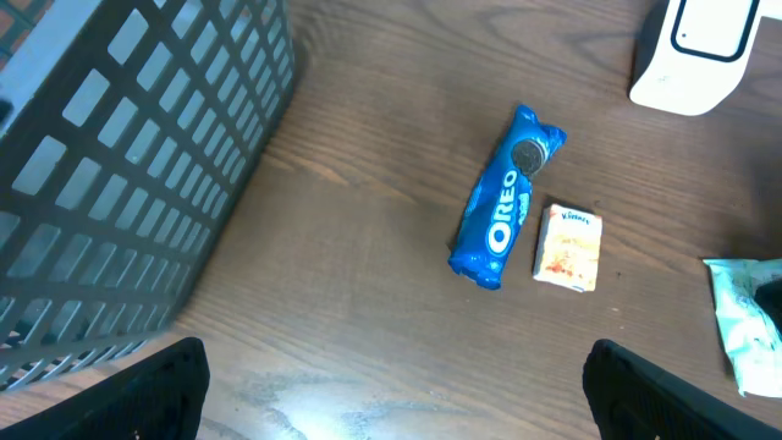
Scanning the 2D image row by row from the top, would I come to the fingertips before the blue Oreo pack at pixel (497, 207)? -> No.
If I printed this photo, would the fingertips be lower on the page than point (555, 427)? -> No.
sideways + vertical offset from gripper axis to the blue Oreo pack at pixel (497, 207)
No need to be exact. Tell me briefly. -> Move 101 mm to the right and 85 mm down.
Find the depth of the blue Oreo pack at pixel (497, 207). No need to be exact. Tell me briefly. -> It's about 386 mm away.
